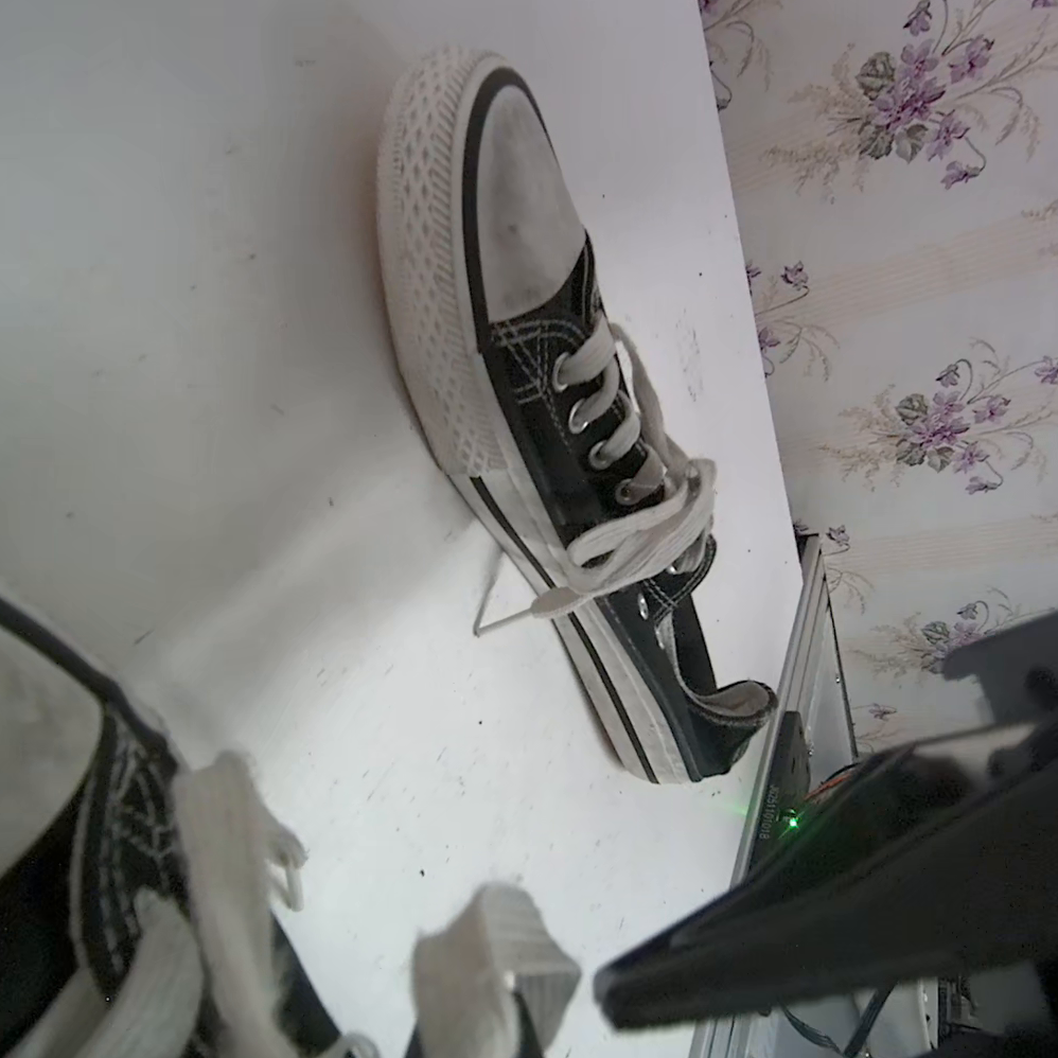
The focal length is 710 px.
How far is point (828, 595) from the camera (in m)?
0.731
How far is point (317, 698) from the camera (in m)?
0.164
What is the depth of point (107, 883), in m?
0.083
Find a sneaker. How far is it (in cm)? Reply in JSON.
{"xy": [533, 397], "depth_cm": 18.6}
